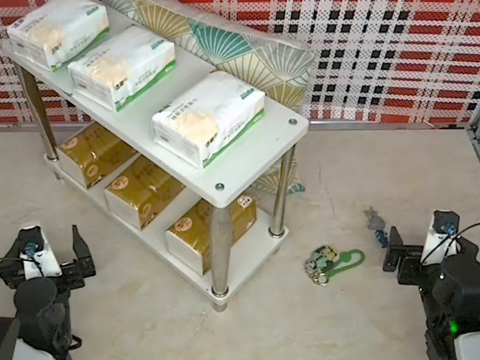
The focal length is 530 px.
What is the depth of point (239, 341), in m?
0.907
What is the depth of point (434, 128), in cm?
125.8
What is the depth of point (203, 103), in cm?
69.8
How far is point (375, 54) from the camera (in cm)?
115.1
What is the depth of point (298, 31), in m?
1.102
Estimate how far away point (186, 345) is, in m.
0.905
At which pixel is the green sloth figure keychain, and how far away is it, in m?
(324, 262), 0.989 m
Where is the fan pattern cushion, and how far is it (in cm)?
(284, 65), 80.8 cm
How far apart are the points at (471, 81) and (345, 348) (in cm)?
68.7
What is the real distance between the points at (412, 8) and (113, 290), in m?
0.806
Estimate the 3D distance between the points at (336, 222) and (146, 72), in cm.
52.1
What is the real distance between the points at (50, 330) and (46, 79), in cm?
38.3
